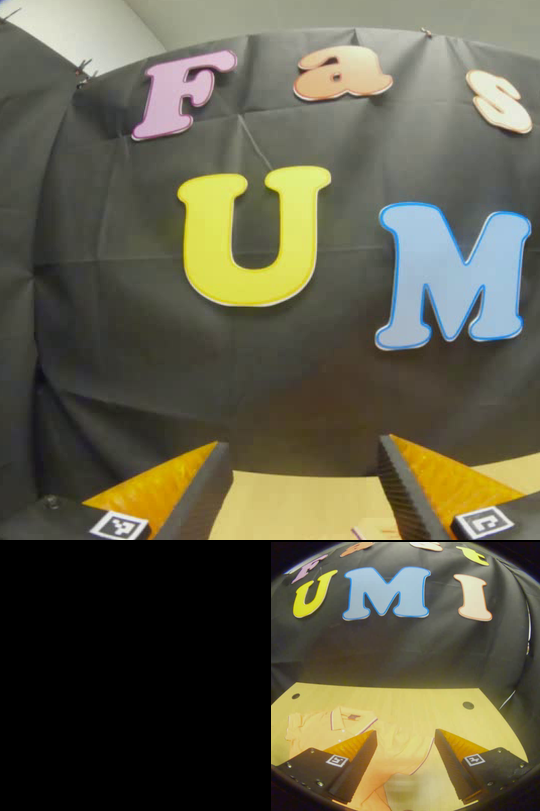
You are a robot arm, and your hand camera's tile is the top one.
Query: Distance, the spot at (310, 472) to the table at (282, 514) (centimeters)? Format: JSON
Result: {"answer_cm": 15.7}
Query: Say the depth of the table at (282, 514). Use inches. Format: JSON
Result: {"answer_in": 18.0}
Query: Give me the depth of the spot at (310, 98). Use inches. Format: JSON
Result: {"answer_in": 27.1}
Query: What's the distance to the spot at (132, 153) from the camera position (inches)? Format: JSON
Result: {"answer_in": 29.7}
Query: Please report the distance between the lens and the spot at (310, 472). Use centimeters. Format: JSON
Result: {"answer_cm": 59.6}
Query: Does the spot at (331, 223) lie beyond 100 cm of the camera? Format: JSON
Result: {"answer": false}
